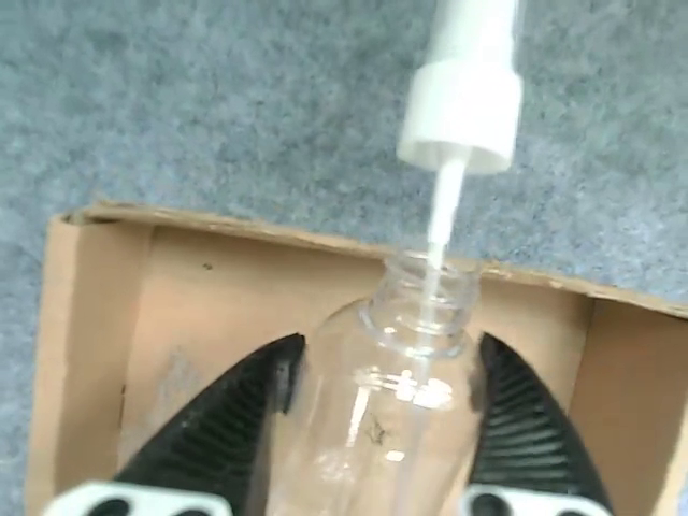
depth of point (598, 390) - 5.9 inches
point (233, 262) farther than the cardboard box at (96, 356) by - 1.0 inches
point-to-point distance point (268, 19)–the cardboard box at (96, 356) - 3.8 inches
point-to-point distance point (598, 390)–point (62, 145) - 6.7 inches
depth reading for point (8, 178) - 5.1 inches
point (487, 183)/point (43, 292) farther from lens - point (487, 183)
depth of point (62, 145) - 5.1 inches
